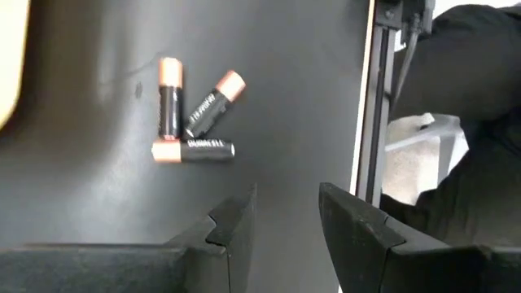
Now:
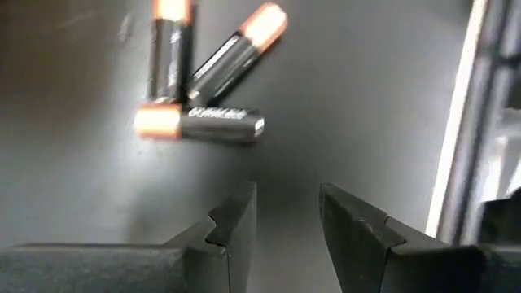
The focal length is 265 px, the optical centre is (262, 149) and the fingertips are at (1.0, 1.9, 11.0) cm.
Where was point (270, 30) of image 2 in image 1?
[235, 88]
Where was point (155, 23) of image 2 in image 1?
[159, 87]
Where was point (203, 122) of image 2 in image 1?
[196, 149]
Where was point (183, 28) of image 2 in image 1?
[178, 90]
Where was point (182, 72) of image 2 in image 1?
[179, 118]
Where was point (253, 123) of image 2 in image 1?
[229, 149]
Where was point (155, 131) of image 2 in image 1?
[165, 156]
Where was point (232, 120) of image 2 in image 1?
[215, 147]
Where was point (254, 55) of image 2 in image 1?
[226, 105]
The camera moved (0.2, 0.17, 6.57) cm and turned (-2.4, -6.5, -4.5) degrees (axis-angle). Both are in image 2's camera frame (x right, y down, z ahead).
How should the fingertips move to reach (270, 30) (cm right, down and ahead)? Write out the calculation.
In image 1: (235, 88)
Lens distortion: small
Corrected for the turn = (235, 88) rotated by (2.4, 6.5, 4.5) degrees = (270, 76)
Disparity in y = 76 − 30 = 46 px
Pixels from centre = 76 − 149 = -73 px
Depth = (focal length × move down − pixels from centre × move ahead) ÷ disparity = (265 × 0.17 − (-73) × 6.57) ÷ 46 = (45.05 − (-479.61)) ÷ 46 = 524.66 ÷ 46 = 11.4 cm
Right of the camera = (x − centre x) × depth ÷ focal length = (270 − 262) × 11.4 ÷ 265 = 0.3 cm
Down from the camera = (y − centre y) × depth ÷ focal length = (30 − 149) × 11.4 ÷ 265 = -5.1 cm
Offset = (right, down, depth) − fingertips = (0.3, -5.1, 11.4) − (1.0, 1.9, 11.0) = (-0.7, -7.0, 0.4) cm
Is that point where the fingertips would close? no
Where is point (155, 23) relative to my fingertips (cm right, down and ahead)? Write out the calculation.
In image 1: (159, 87)
Lens distortion: small
Corrected for the turn = (159, 87) rotated by (2.4, 6.5, 4.5) degrees = (197, 71)
Disparity in y = 71 − 23 = 48 px
Pixels from centre = 71 − 149 = -78 px
Depth = (focal length × move down − pixels from centre × move ahead) ÷ disparity = (265 × 0.17 − (-78) × 6.57) ÷ 48 = (45.05 − (-512.46)) ÷ 48 = 557.51 ÷ 48 = 11.6 cm
Right of the camera = (x − centre x) × depth ÷ focal length = (155 − 262) × 11.6 ÷ 265 = -4.7 cm
Down from the camera = (y − centre y) × depth ÷ focal length = (23 − 149) × 11.6 ÷ 265 = -5.5 cm
Offset = (right, down, depth) − fingertips = (-4.7, -5.5, 11.6) − (1.0, 1.9, 11.0) = (-5.7, -7.4, 0.6) cm
Is that point where the fingertips would close? no
